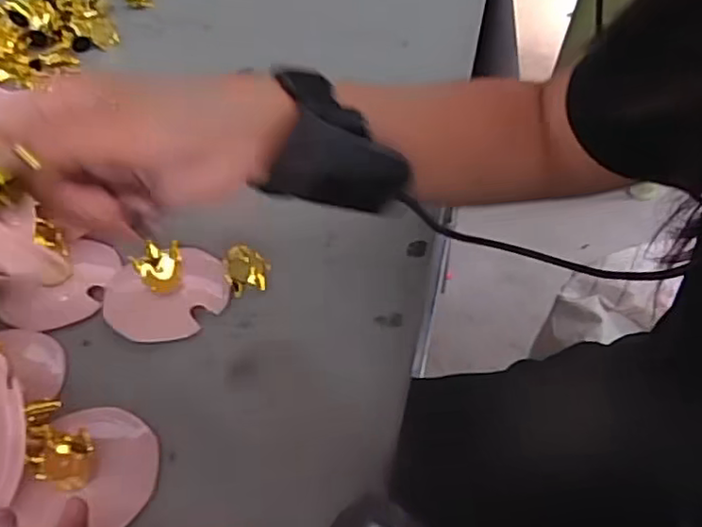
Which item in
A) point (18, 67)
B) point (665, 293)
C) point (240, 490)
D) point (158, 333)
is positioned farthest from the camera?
point (665, 293)

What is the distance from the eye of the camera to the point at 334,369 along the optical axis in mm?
372

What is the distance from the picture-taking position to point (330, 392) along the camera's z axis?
362 mm

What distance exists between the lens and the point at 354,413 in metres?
0.356

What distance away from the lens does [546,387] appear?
1.502 feet

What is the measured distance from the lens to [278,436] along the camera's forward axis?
34.2 centimetres

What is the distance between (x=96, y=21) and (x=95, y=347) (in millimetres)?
408

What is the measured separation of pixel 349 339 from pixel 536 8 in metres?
2.377

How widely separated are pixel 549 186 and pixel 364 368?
0.162 meters

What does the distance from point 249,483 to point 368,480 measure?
6.1cm

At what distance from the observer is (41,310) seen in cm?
41.5

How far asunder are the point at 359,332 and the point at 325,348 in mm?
24

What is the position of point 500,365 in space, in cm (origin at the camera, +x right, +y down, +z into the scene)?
(27.7, 18.8, 115.0)

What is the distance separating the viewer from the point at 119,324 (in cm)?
39.8

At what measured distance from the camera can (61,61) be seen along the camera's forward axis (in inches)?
23.95

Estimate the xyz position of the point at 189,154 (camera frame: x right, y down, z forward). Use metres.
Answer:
(-0.072, -0.049, 0.288)

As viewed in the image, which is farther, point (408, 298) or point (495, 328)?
point (495, 328)

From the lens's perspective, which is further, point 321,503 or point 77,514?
point 321,503

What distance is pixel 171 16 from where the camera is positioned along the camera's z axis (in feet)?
2.284

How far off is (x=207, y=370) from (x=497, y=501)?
0.212 metres

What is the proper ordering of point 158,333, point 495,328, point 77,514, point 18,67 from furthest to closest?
point 495,328
point 18,67
point 158,333
point 77,514

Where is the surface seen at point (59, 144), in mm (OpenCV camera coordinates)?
(-118, -48, 265)

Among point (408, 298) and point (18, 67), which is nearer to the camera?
point (408, 298)
